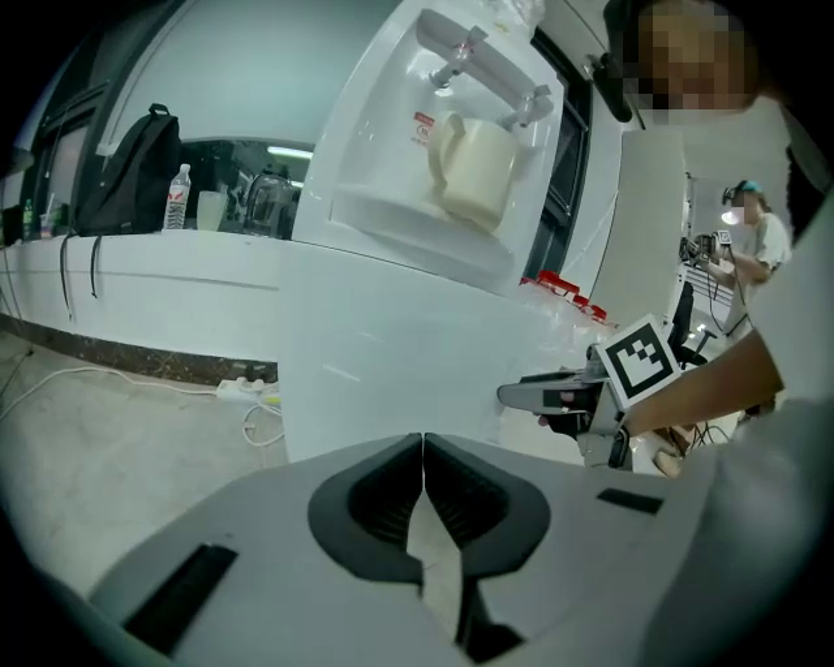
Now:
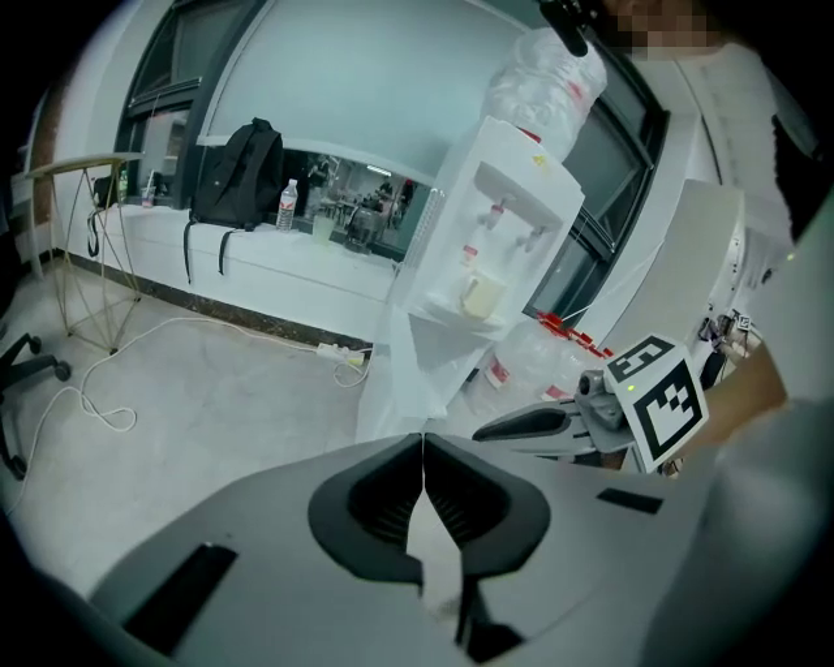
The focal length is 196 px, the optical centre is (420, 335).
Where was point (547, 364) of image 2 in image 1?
[561, 335]
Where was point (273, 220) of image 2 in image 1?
[165, 225]
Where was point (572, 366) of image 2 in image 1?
[580, 335]
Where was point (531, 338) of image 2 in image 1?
[530, 304]
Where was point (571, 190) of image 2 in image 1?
[546, 72]
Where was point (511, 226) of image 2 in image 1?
[483, 99]
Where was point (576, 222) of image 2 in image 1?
hidden
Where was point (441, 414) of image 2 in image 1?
hidden
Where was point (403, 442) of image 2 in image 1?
on the gripper
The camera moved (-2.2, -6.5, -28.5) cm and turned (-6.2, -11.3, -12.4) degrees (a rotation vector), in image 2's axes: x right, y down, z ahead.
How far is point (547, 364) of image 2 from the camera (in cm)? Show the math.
In image 1: (561, 335)
Lens distortion: too large to triangulate
Depth ≈ 66.2 cm
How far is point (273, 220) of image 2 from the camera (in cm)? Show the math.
In image 1: (165, 225)
Lens distortion: too large to triangulate
Depth ≈ 70.8 cm
